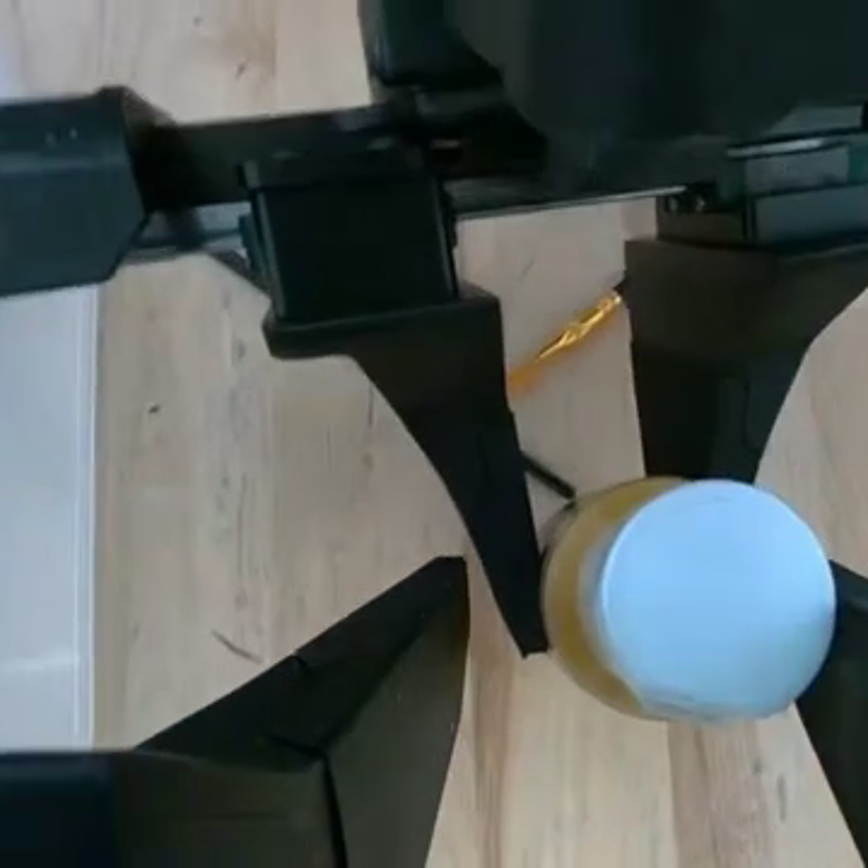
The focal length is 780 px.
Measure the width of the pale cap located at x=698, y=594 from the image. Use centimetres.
2.8

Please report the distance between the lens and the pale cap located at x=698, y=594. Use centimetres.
8.7

